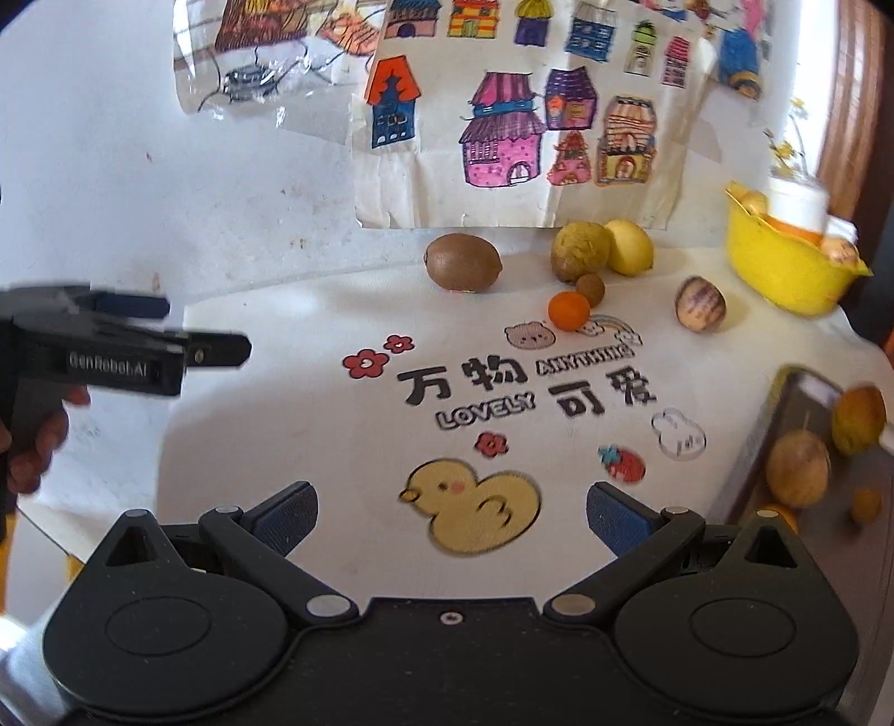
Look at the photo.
Checking the lemon located at column 631, row 256 against the small brown fruit located at column 799, row 464, the farther from the camera turns out to be the lemon.
The estimated depth of the brownish-green round fruit located at column 591, row 286 from the camera is 33.4 cm.
Seen from the camera, the yellow bowl located at column 786, row 268 lies at a depth of 32.4 cm.
The kiwi located at column 464, row 263 is at a depth of 32.3 cm.
The real-world width of the kiwi located at column 464, row 263 is close to 6.5 cm.
